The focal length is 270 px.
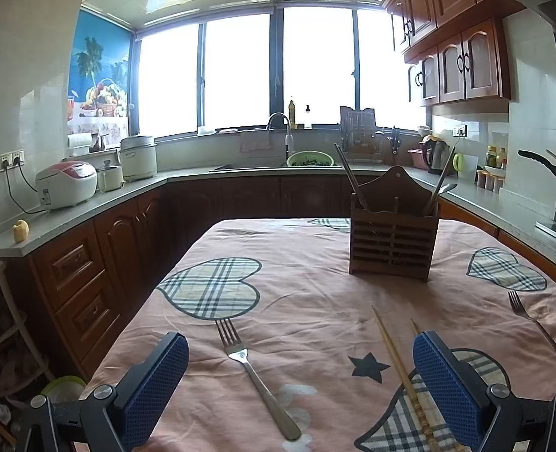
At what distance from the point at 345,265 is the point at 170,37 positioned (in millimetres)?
2503

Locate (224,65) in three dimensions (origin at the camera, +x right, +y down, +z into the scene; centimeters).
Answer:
(-46.9, -135.0, 199.7)

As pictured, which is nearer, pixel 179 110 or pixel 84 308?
pixel 84 308

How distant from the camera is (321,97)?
2059 millimetres

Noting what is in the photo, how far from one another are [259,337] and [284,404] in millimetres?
106

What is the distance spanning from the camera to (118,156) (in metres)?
1.673

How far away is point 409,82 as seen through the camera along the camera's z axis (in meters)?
1.811

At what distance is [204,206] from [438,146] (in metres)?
1.527

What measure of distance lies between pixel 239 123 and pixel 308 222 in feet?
5.485

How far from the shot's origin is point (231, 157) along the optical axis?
2.050 meters

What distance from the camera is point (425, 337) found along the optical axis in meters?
0.090

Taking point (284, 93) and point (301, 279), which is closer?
point (301, 279)

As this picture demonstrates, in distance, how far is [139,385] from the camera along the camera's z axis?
67 mm

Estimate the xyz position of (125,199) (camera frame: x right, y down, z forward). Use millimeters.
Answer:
(-719, -140, 1154)

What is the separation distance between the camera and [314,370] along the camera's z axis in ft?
0.864

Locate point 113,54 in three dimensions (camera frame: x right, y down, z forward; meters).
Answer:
(-1.348, -1.417, 1.595)

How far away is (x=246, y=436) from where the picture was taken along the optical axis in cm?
18.9

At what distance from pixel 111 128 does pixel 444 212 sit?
227.3 centimetres

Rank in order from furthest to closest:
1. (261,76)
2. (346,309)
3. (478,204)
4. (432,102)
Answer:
(261,76) > (432,102) > (478,204) > (346,309)

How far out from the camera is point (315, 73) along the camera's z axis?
2.003 meters

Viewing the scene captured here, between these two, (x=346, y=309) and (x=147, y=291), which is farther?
(x=147, y=291)

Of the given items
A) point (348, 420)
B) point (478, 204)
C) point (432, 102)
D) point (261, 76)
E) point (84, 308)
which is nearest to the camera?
point (348, 420)

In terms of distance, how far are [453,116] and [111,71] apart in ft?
8.809
